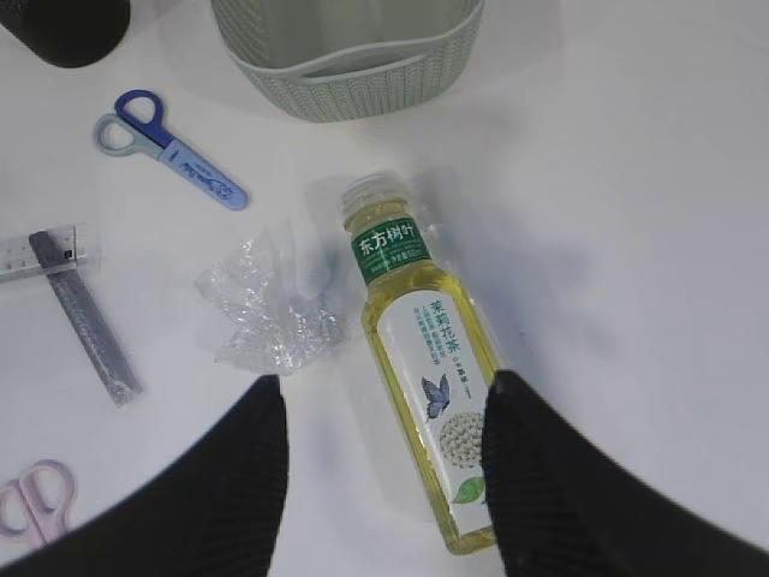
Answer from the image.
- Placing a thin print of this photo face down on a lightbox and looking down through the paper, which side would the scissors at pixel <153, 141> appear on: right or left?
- Right
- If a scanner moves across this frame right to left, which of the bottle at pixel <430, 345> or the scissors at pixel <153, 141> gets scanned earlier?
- The bottle
